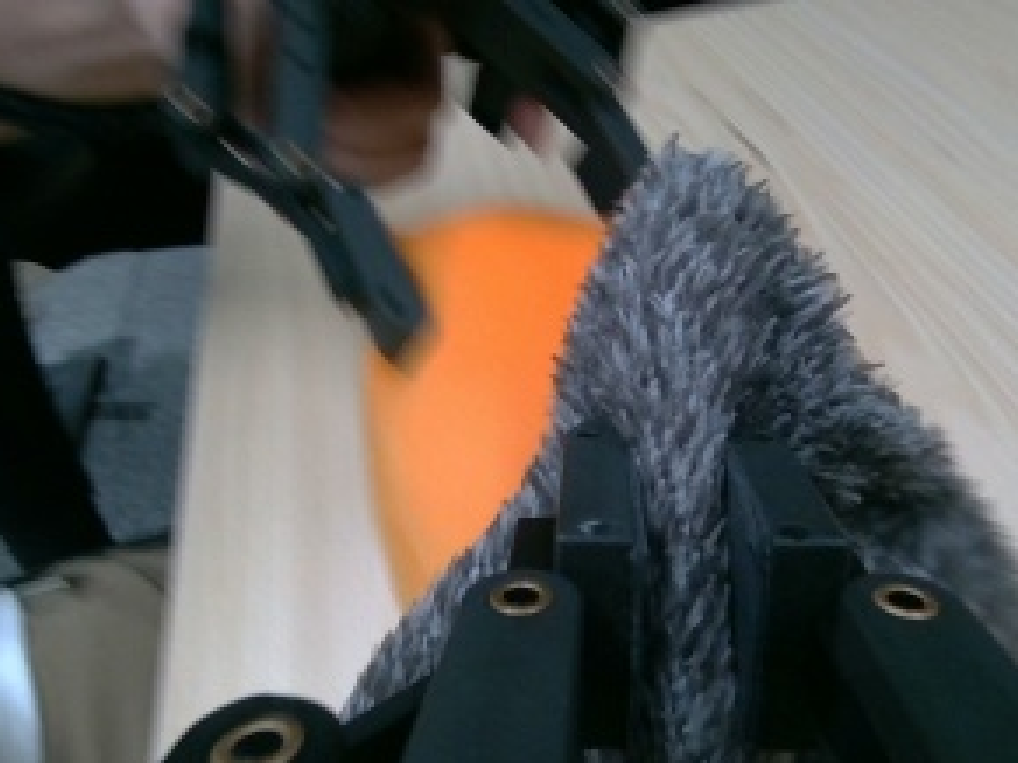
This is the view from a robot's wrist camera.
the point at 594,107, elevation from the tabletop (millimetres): 106
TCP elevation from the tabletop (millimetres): 101
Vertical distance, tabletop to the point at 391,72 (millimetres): 112
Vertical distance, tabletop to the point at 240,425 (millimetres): 0
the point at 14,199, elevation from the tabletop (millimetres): 42
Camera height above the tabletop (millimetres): 189
